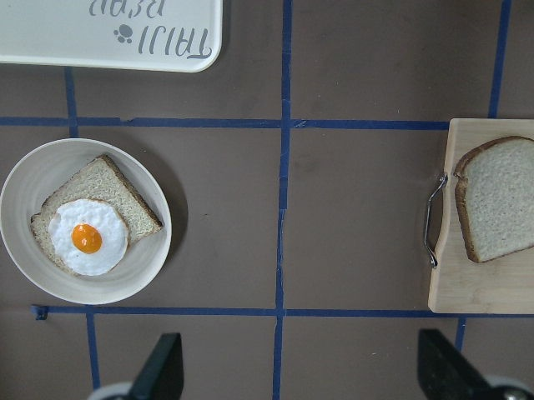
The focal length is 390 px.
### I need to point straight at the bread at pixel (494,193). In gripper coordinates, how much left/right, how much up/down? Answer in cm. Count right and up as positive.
(24.2, 3.4)

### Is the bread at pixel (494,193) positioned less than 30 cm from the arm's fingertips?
no

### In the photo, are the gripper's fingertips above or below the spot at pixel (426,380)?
above

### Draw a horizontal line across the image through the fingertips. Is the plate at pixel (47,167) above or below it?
above

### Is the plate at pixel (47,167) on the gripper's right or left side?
left

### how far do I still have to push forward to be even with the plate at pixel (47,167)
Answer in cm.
29.1

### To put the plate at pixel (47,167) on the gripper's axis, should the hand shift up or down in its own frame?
up

